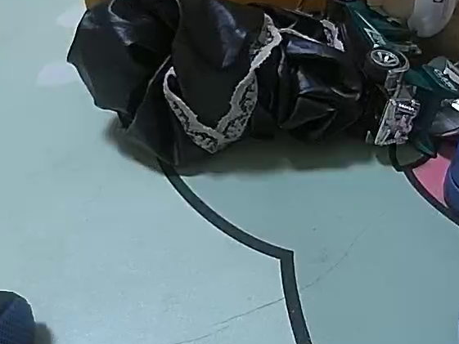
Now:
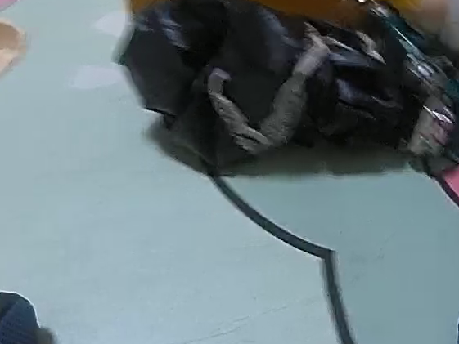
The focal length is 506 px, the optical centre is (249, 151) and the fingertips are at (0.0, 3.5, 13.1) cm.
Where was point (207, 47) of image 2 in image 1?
[160, 43]
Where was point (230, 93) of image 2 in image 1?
[182, 91]
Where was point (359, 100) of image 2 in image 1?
[319, 93]
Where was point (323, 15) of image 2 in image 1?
[286, 4]
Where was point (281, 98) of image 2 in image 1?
[237, 94]
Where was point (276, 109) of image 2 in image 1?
[233, 105]
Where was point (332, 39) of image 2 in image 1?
[292, 30]
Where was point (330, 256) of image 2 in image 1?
[289, 258]
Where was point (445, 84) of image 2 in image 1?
[410, 73]
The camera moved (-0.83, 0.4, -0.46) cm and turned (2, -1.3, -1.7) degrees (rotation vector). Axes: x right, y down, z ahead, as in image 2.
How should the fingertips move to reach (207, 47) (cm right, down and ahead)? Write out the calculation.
Same point in image 1: (160, 43)
Lens distortion: small
Without the rotation = (160, 43) rotated by (-2, 1.3, 1.7) degrees = (175, 59)
Parallax in x = 175 - 207 = -32 px
Pixels from centre = 175 - 249 = -74 px
Depth = (focal length * move right - pixels from centre * move ahead) / parallax = (506 * (-0.83) - (-74) * (-0.46)) / (-32) = (-419.98 - 34.04) / (-32) = -454.02 / (-32) = 14.2 cm
Right of the camera = (x - centre x) * depth / focal length = (207 - 249) * 14.2 / 506 = -1.2 cm
Down from the camera = (y - centre y) * depth / focal length = (47 - 151) * 14.2 / 506 = -2.9 cm
Offset = (right, down, depth) - fingertips = (-1.2, -2.9, 14.2) - (0.0, 3.5, 13.1) = (-1.2, -6.4, 1.1) cm
Between the fingers? no
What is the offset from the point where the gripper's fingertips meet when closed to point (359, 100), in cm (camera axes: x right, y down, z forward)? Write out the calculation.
Same point in image 1: (319, 93)
Lens distortion: small
Without the rotation = (319, 93) rotated by (-2, 1.3, 1.7) degrees = (332, 113)
Parallax in x = 332 - 359 = -27 px
Pixels from centre = 332 - 249 = 83 px
Depth = (focal length * move right - pixels from centre * move ahead) / parallax = (506 * (-0.83) - 83 * (-0.46)) / (-27) = (-419.98 - (-38.18)) / (-27) = -381.8 / (-27) = 14.1 cm
Right of the camera = (x - centre x) * depth / focal length = (359 - 249) * 14.1 / 506 = 3.1 cm
Down from the camera = (y - centre y) * depth / focal length = (100 - 151) * 14.1 / 506 = -1.4 cm
Offset = (right, down, depth) - fingertips = (3.1, -1.4, 14.1) - (0.0, 3.5, 13.1) = (3.1, -4.9, 1.0) cm
Between the fingers? no
